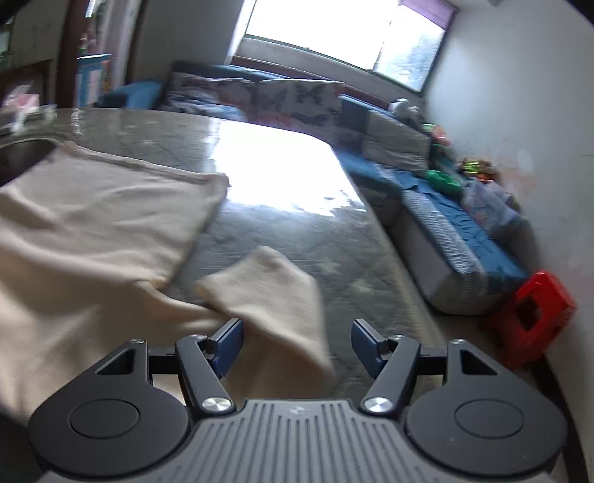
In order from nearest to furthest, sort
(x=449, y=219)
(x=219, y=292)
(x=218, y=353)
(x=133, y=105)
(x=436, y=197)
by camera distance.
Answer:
1. (x=218, y=353)
2. (x=219, y=292)
3. (x=133, y=105)
4. (x=449, y=219)
5. (x=436, y=197)

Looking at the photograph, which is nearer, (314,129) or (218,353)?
(218,353)

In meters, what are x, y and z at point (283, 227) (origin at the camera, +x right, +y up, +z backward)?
(-0.015, 0.032, -0.275)

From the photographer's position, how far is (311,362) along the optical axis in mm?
147

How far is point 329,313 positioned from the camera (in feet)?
0.68

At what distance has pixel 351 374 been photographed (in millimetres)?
168

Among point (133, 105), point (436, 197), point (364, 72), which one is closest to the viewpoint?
point (133, 105)

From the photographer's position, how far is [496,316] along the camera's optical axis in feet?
4.05

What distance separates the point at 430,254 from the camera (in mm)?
1370

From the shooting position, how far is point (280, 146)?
1.561ft

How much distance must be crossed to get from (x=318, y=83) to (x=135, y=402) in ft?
6.78

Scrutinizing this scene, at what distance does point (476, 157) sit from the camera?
1.85 meters

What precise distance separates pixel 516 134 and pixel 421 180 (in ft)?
3.00

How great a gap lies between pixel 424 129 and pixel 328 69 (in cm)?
109.9

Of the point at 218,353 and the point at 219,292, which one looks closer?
the point at 218,353

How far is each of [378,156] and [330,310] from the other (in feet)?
6.42

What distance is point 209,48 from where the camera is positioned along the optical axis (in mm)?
1539

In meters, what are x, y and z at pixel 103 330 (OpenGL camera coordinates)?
(-0.109, -0.040, -0.123)

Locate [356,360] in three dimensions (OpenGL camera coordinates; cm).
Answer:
(4.0, -7.0, -17.8)

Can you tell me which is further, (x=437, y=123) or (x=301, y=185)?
(x=437, y=123)

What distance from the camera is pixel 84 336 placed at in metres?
0.11

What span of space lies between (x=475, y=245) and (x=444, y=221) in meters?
0.22

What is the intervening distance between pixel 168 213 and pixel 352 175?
1465 mm
